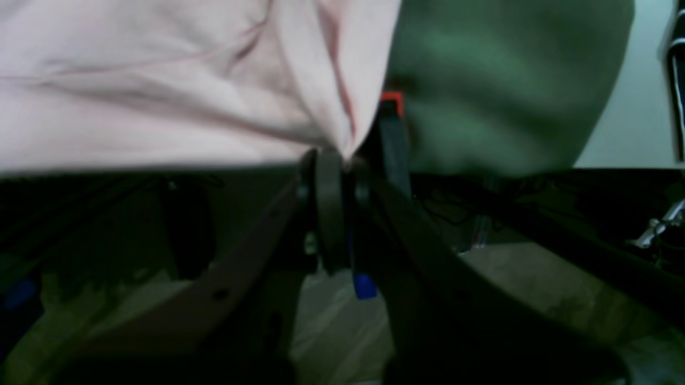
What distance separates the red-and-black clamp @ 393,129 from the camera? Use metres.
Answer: 0.152 m
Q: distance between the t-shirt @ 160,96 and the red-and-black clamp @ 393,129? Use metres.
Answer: 0.110 m
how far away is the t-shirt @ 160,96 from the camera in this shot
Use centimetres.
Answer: 12.9 cm
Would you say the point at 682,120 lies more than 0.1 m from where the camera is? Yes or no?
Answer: yes
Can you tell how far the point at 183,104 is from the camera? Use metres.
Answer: 0.131 m
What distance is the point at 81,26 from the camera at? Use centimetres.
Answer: 12.0 cm
